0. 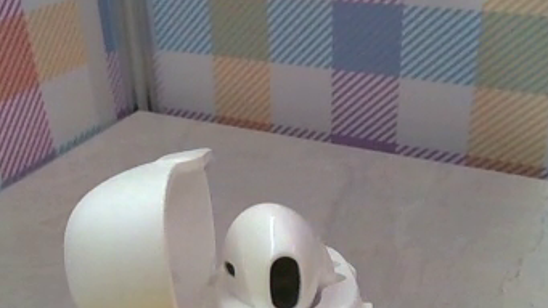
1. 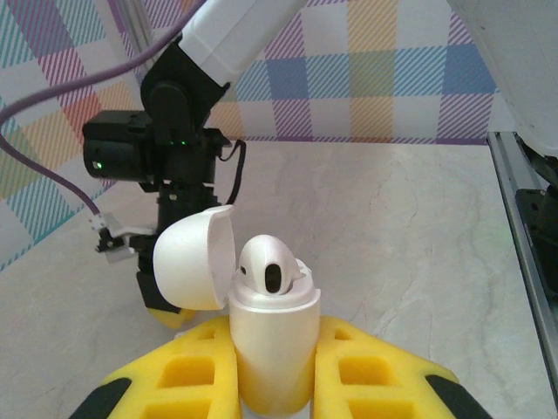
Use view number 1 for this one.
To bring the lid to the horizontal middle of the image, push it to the right.
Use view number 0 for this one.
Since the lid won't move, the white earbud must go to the left in the image to meet it.
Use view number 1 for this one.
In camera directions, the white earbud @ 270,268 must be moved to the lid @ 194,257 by 1.5 centimeters left, 0.3 centimeters up and 0.3 centimeters back.
